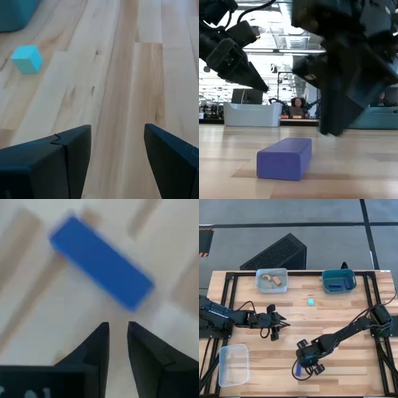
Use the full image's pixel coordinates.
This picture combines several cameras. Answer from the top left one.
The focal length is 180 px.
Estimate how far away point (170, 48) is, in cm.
27.9
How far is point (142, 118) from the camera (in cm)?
21.3
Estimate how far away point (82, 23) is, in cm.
34.3
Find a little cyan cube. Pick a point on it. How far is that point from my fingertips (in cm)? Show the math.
Where the fingertips would meet: at (117, 132), depth ≈ 11.0 cm
Little cyan cube: at (27, 58), depth ≈ 25.3 cm
Ahead = object depth - fingertip depth = 25.3 - 11.0 = 14.3 cm
Right of the fingertips ≈ -11.4 cm
Down from the fingertips ≈ -8.0 cm
Total distance = √(ahead² + right² + down²) = √(14.3² + (-11.4)² + (-8.0)²) = 20.0 cm
